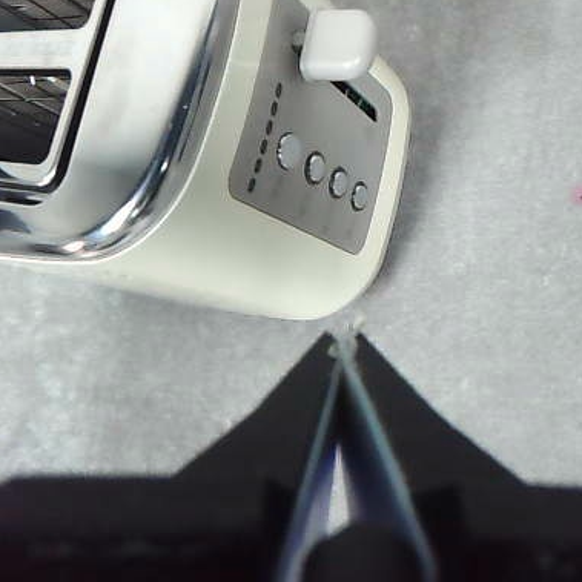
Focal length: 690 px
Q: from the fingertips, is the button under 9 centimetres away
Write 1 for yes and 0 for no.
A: 0
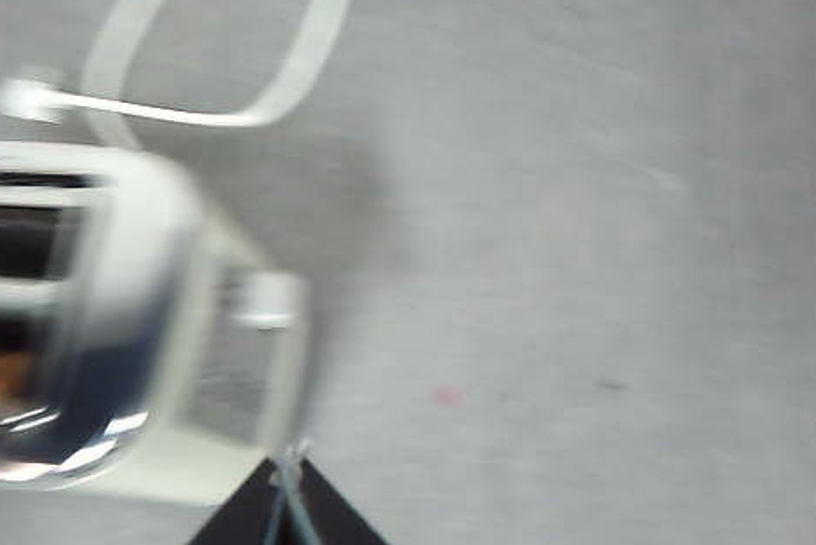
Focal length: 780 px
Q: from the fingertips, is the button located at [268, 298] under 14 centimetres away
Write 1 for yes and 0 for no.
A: 0
